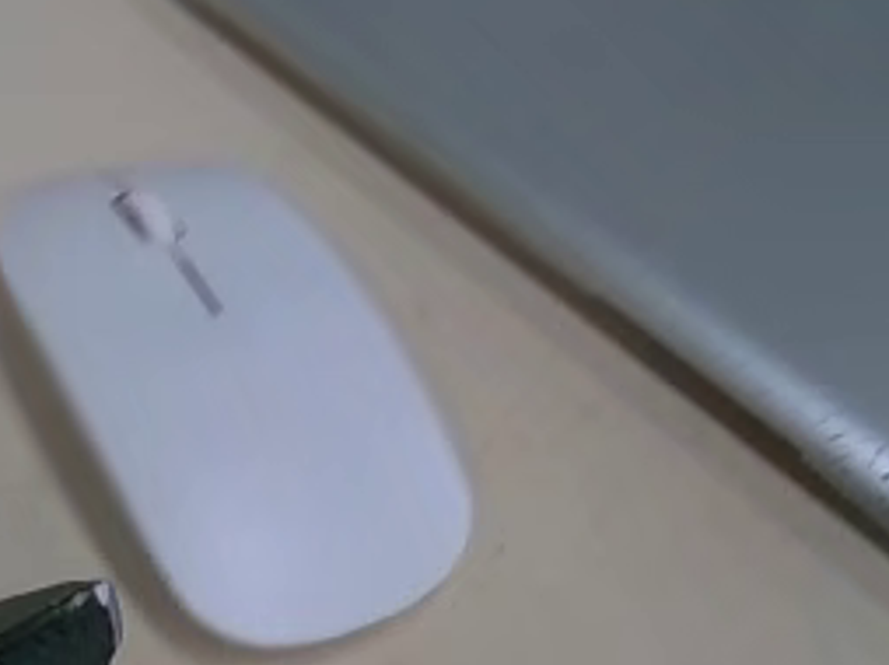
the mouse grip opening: 5.2 cm
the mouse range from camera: 21.5 cm
